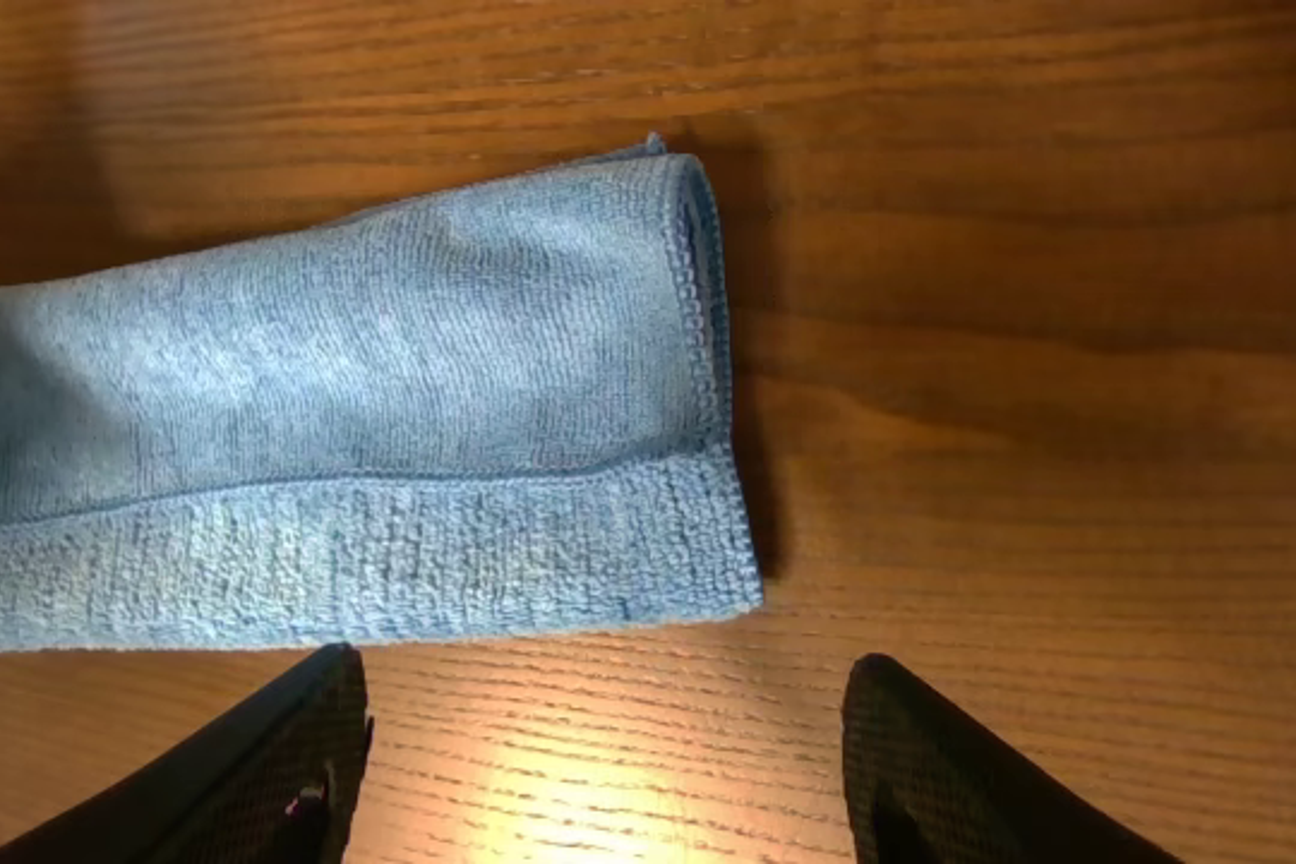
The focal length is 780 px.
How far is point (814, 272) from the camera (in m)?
0.17
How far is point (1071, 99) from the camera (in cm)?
15.9
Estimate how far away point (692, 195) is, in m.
0.16
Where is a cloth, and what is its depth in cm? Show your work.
Pixel: (356, 430)
Endpoints: (256, 240), (304, 643)
Size in pixels = √((304 - 256)² + (643 - 240)²) = 406 px
True size ≈ 10.0 cm
Depth = focal length · true size / size in pixels = 780 · 10.0 / 406 = 19.2 cm
